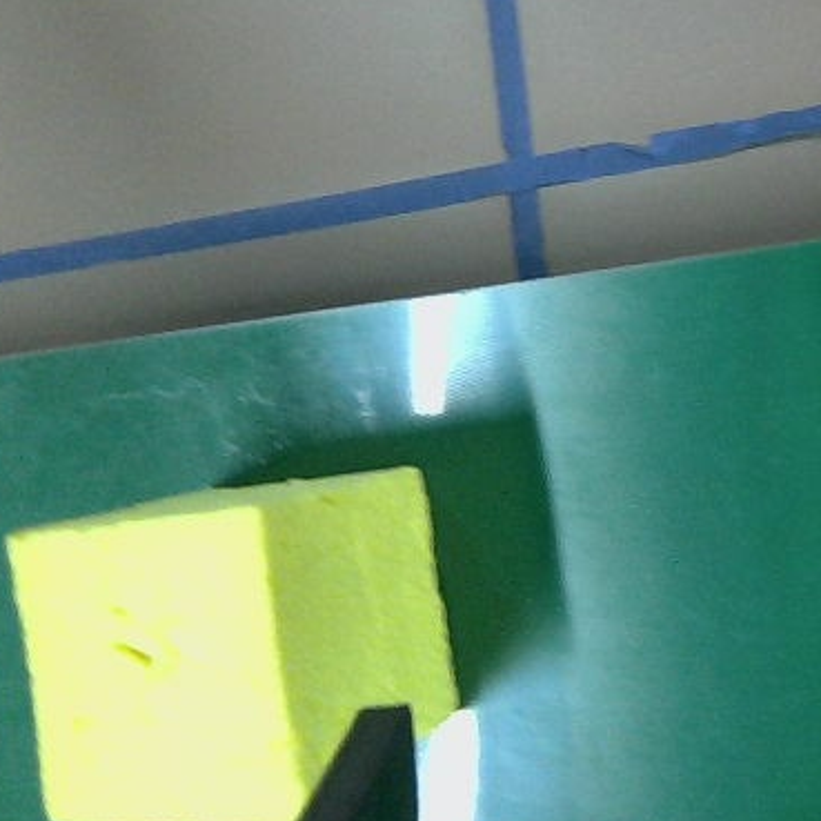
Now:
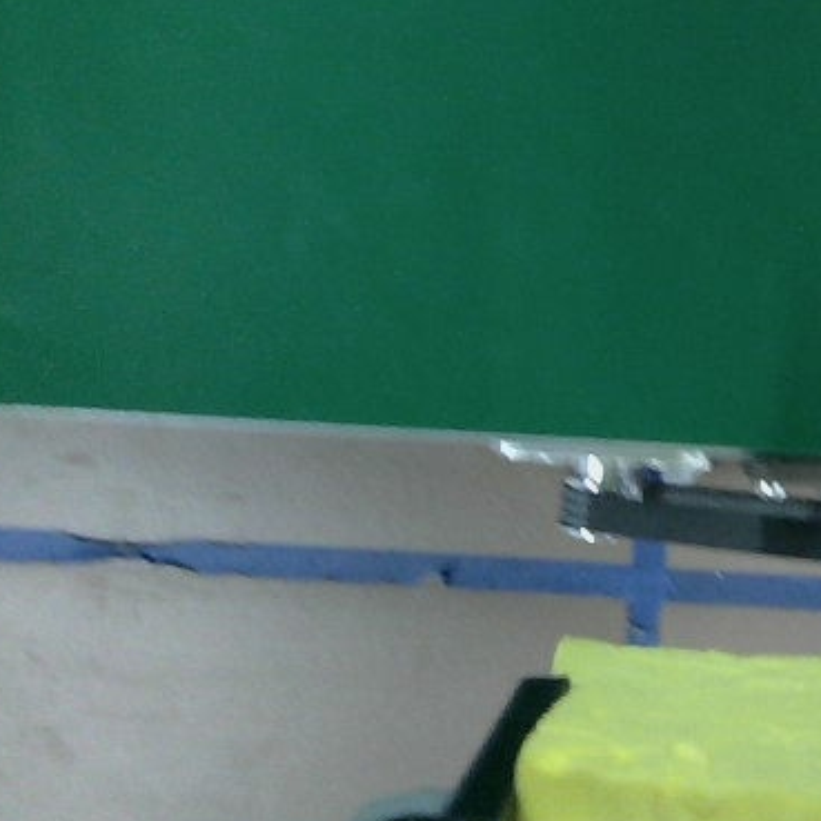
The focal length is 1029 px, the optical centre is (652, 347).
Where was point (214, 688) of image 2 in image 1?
out of view
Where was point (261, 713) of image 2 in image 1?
out of view
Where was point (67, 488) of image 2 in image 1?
out of view
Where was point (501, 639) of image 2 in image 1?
out of view
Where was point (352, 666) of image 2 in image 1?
out of view
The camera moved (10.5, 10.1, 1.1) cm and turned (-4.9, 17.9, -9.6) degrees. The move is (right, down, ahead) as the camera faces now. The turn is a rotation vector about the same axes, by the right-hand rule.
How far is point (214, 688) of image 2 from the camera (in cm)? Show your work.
Match in image 1: out of view, so can't triangulate
Depth by eye ≈ 29.2 cm
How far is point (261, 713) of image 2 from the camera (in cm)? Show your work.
Match in image 1: out of view, so can't triangulate
Depth by eye ≈ 29.3 cm
